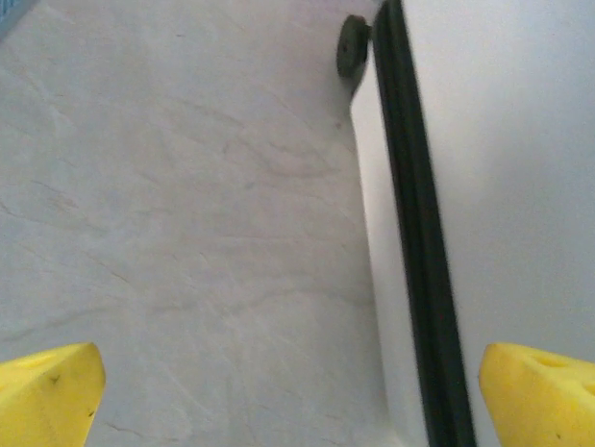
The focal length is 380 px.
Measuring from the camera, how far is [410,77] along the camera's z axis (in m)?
0.23

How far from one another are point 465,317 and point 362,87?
0.20m

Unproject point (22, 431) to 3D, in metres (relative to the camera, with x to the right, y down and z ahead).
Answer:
(-0.049, 0.037, 0.066)

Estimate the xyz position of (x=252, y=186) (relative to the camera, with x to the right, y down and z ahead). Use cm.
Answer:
(-4.0, -3.3, 33.2)

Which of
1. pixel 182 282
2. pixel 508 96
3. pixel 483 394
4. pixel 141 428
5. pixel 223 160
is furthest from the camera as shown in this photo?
pixel 223 160

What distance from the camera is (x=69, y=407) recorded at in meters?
0.08

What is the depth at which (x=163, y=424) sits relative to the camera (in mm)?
258

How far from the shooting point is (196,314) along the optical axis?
0.29 meters

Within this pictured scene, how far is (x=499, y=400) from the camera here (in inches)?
3.44

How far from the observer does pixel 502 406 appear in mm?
86

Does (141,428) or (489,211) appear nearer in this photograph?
(489,211)

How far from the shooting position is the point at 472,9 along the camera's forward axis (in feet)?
0.63

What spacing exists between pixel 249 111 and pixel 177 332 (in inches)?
8.18

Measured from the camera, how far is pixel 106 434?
0.25 m

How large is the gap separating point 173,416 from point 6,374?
219 millimetres

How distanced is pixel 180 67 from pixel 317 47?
146 mm

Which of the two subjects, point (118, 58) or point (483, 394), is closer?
point (483, 394)

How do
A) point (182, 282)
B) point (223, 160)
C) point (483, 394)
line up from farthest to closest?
point (223, 160), point (182, 282), point (483, 394)

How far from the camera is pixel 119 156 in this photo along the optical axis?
317mm

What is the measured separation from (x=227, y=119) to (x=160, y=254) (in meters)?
0.14

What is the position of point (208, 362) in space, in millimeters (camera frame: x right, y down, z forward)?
(-66, 103, 277)

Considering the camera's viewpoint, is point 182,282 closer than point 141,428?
No

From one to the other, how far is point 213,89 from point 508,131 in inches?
10.62
